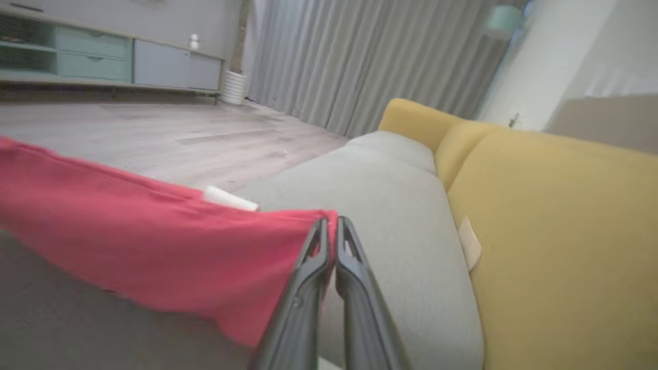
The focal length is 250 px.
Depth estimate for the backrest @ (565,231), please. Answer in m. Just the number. 0.38
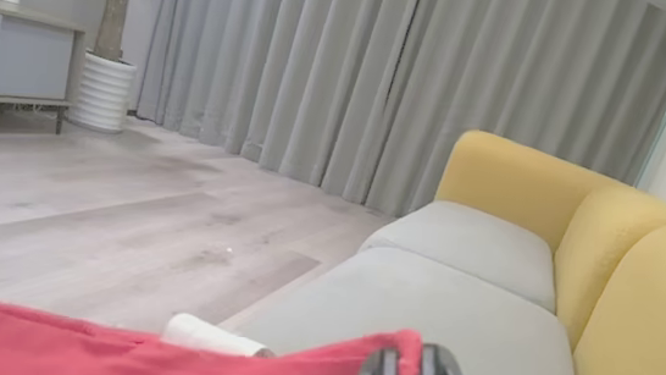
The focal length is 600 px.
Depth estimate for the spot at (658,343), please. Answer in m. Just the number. 0.82
